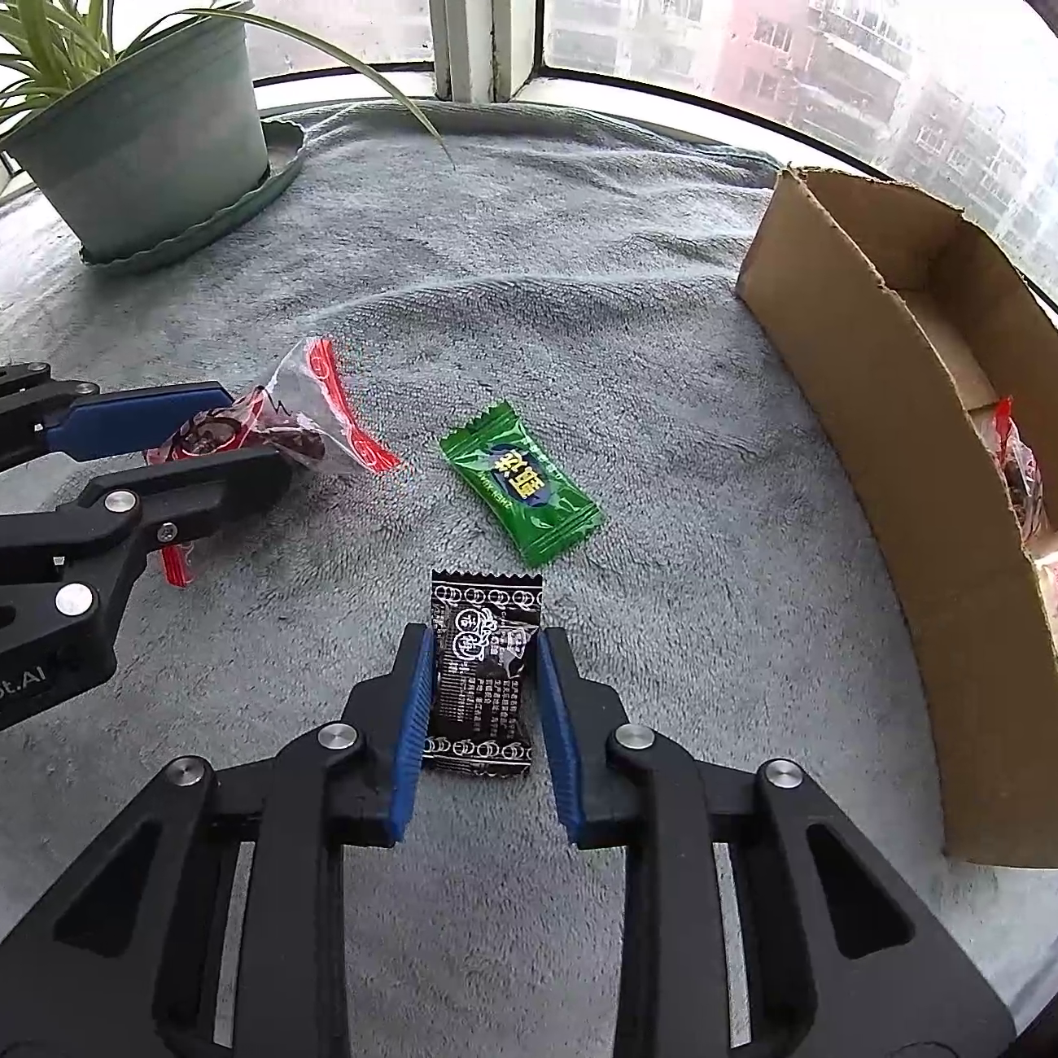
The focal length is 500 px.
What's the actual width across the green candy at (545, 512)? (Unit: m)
Around 0.022 meters, I'd say.
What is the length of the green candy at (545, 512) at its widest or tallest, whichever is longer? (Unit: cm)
Estimated 4.6 centimeters.
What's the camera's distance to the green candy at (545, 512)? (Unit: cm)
I'd say 13.4 centimeters.
